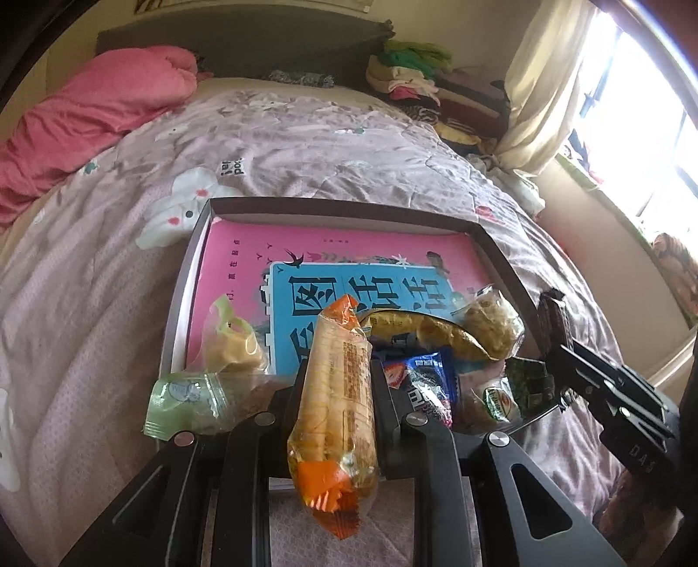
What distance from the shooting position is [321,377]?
0.294ft

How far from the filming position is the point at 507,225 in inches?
15.95

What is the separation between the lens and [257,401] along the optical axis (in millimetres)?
116

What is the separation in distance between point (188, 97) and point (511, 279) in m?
0.95

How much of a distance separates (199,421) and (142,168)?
373 mm

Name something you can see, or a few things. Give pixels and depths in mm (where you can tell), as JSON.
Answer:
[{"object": "shallow dark tray", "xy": [192, 257], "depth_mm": 176}, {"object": "blue cookie pack", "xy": [425, 380], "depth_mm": 143}, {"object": "pink book", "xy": [244, 257], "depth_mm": 212}, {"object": "green-wrapped snack", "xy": [192, 401], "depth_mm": 112}, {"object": "clear-wrapped pastry", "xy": [493, 323]}, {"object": "orange-ended biscuit pack", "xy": [338, 406], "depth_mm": 78}]

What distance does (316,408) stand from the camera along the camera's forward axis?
0.08 metres

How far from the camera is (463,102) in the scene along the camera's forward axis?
1243 mm

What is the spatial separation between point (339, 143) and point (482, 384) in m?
0.49

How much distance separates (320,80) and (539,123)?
134.2 centimetres

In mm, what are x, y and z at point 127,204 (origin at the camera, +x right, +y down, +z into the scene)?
(-246, -106, 219)

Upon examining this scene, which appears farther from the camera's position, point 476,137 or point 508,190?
point 476,137

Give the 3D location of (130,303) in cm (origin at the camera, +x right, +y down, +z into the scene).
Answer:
(-15.8, 0.4, 15.4)

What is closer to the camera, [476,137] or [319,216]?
[319,216]

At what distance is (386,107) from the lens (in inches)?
41.34

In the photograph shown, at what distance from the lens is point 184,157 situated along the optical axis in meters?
0.30

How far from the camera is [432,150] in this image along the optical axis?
65.2 centimetres

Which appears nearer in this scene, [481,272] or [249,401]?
[249,401]
